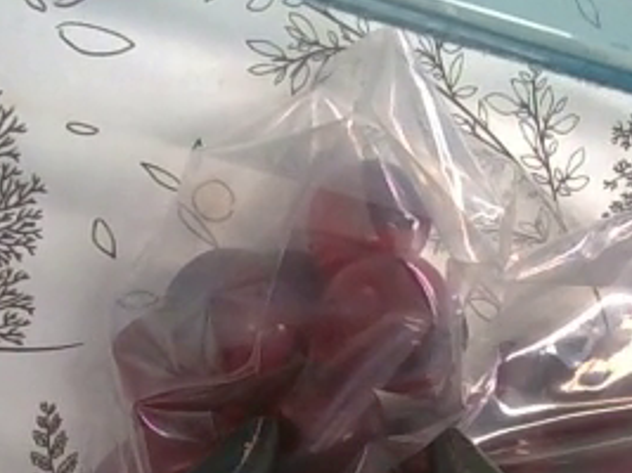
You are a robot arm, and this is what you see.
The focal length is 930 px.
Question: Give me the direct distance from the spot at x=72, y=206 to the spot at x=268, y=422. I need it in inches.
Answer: approx. 1.9 in

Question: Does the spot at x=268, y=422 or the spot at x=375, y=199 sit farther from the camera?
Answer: the spot at x=375, y=199

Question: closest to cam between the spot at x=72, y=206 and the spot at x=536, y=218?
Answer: the spot at x=72, y=206

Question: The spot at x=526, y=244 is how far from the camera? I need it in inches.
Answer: approx. 7.1 in

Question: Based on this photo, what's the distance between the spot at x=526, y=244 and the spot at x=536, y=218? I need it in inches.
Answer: approx. 0.2 in

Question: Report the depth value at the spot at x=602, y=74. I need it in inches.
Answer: approx. 7.0 in

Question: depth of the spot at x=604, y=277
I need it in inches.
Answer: approx. 7.4 in

